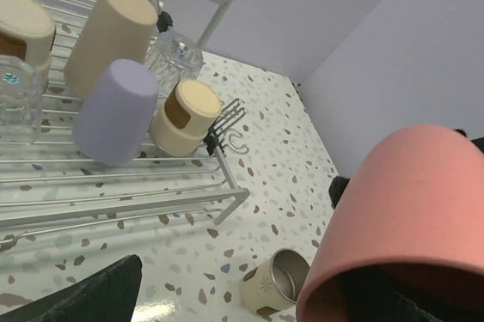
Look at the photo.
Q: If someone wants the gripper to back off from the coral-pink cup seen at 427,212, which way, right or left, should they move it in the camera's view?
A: left
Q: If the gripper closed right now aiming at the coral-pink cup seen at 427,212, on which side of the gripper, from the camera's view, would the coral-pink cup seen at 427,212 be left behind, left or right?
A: right
